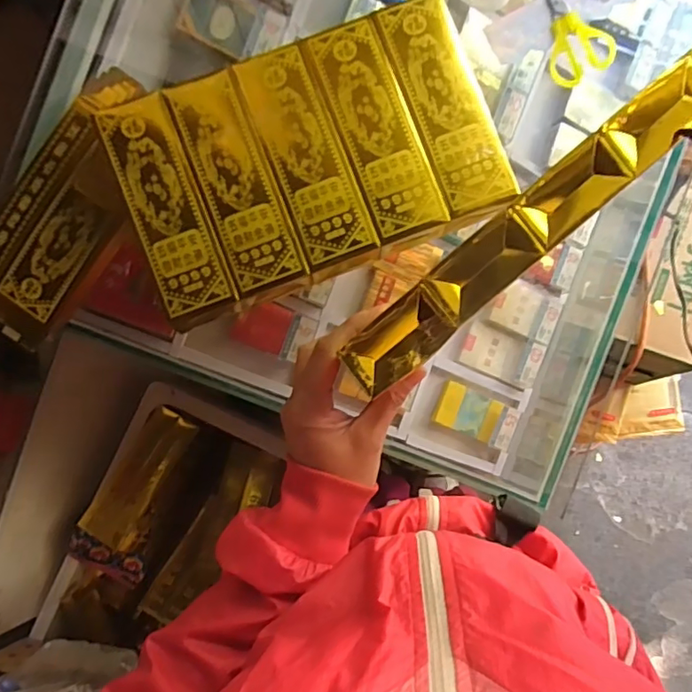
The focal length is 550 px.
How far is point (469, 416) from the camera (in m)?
0.680
